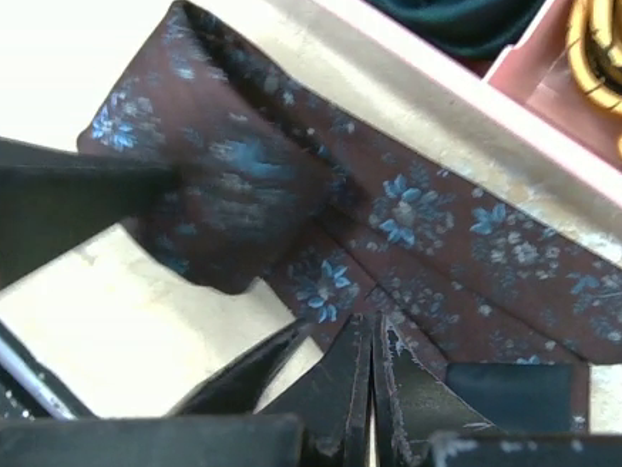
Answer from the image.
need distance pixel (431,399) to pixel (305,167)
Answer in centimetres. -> About 11.1 cm.
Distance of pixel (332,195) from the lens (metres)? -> About 0.219 m.
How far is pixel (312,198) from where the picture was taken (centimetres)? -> About 19.5 cm.
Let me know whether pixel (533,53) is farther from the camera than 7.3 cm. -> Yes.
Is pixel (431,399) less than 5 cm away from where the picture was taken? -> No.
